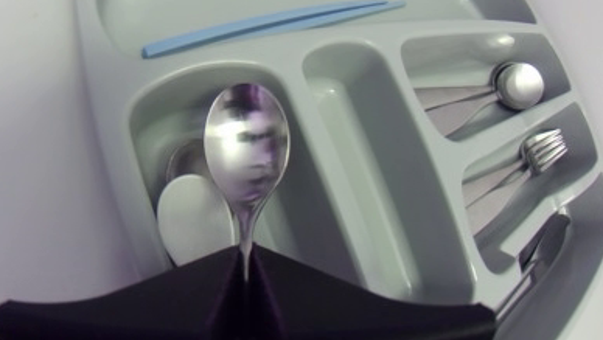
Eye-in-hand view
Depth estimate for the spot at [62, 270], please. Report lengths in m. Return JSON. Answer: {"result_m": 0.108}
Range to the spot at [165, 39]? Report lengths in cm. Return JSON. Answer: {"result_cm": 14.9}
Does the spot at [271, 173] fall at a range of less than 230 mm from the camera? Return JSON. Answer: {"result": true}
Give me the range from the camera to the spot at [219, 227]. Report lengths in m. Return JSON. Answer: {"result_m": 0.124}
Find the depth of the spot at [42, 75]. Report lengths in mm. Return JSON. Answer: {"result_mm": 123}
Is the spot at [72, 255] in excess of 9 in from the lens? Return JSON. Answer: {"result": false}
